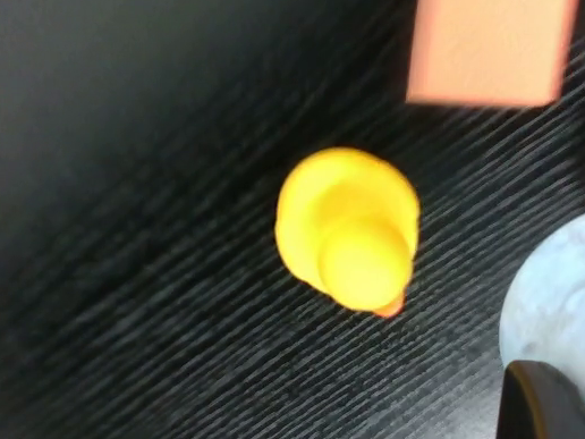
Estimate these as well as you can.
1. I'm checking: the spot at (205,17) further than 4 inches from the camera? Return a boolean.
true
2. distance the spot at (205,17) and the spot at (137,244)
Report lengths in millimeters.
83 millimeters
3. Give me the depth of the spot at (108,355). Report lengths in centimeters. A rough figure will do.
25 centimeters
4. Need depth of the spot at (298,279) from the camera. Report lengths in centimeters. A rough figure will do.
25 centimeters
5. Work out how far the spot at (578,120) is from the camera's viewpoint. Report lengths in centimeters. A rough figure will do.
24 centimeters
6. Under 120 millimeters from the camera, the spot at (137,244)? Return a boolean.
false
